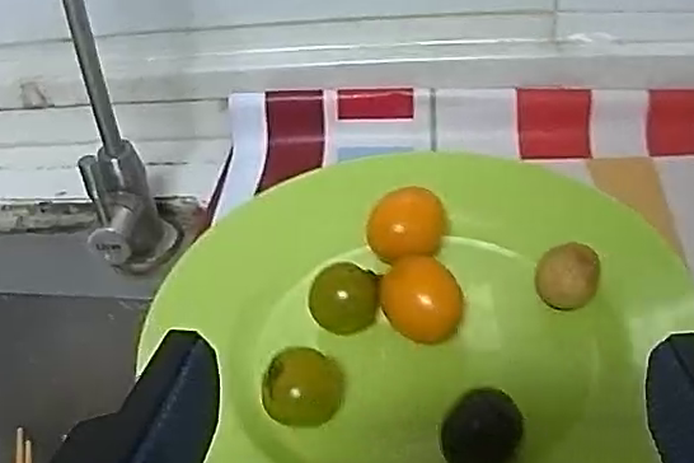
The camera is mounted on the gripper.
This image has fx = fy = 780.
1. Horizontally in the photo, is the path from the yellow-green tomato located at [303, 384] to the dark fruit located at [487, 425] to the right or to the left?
right
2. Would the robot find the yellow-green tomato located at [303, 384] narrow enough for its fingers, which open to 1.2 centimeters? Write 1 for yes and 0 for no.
0
